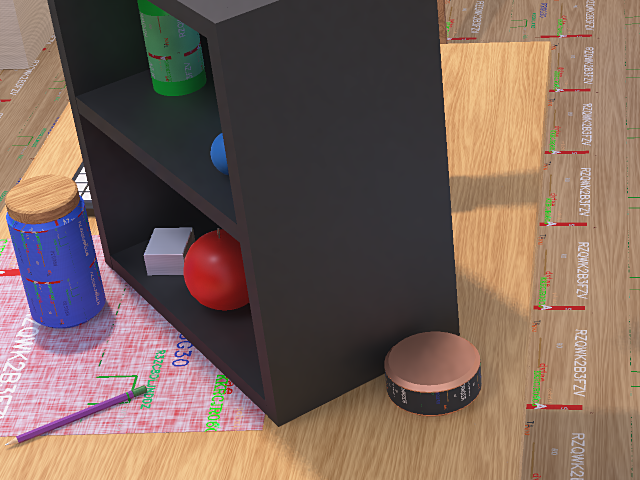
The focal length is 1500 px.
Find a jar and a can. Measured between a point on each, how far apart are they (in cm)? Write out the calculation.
Jar: pixel (55, 251), depth ≈ 142.4 cm
Can: pixel (433, 373), depth ≈ 130.4 cm
Offset across the image ≈ 36.6 cm
Depth offset = 142.4 − 130.4 = 12.0 cm
Distance = √(offset across the image² + depth offset²) = √(36.6² + 12.0²) = 38.5 cm
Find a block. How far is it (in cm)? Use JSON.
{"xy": [168, 250], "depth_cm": 149.8}
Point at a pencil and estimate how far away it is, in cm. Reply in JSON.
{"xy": [78, 415], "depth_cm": 135.4}
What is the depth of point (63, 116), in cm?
186.3
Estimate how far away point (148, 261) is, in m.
1.500
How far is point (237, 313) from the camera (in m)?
1.439
